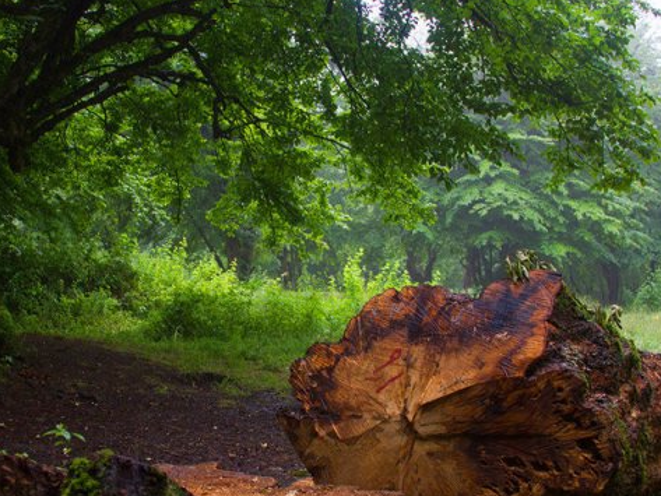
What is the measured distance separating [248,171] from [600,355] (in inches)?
317

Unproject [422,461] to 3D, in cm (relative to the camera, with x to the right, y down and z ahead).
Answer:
(44, 102, 323)

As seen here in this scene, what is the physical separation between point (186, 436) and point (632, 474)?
4.50 meters

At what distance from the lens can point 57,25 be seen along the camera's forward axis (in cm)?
726

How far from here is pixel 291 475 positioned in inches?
214

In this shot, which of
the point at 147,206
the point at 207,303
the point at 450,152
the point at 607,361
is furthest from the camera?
the point at 147,206

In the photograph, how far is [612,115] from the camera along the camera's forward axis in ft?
24.6

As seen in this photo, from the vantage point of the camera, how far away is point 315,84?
920cm

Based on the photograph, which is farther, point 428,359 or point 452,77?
point 452,77

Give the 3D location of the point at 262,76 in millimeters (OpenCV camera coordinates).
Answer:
(-1027, -2554, 9919)

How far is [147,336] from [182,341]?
864 millimetres

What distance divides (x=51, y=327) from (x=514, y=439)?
11.4m

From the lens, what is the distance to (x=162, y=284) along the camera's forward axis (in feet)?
51.4

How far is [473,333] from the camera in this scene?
10.7ft

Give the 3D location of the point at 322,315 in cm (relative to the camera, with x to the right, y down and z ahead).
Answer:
(-19, 143, 1429)

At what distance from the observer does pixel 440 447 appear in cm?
320

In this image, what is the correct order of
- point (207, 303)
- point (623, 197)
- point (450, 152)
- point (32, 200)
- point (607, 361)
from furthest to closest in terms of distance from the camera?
point (623, 197), point (207, 303), point (32, 200), point (450, 152), point (607, 361)

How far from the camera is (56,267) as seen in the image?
46.8ft

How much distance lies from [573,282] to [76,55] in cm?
3353

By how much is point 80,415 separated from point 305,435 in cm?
399

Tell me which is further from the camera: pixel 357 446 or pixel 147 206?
pixel 147 206

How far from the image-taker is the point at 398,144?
7.71 m

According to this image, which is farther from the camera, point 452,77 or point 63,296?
point 63,296
